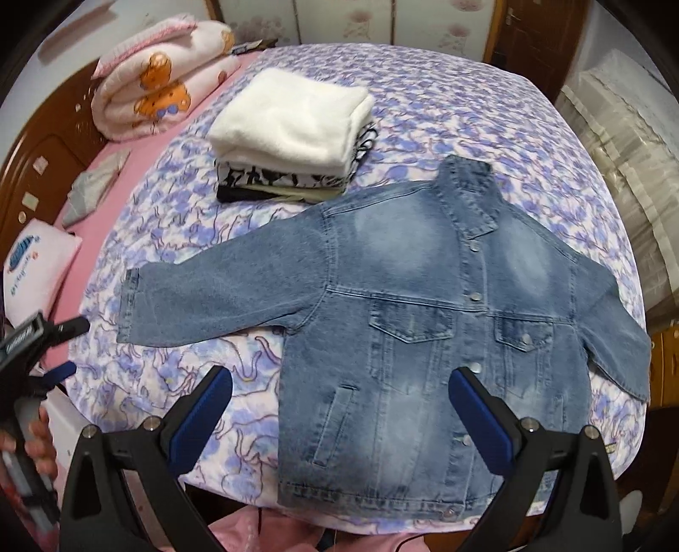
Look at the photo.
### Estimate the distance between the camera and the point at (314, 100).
408 mm

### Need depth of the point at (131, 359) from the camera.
366 mm

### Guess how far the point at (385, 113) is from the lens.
567 mm

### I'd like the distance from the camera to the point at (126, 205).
504 mm

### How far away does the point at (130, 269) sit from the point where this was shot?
432 mm

